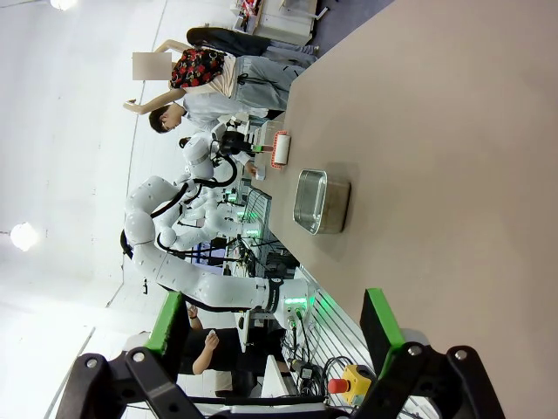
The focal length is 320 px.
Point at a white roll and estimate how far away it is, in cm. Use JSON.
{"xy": [283, 140], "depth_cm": 108.5}
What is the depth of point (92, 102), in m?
3.845
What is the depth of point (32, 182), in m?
3.781
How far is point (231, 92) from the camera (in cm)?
174.3
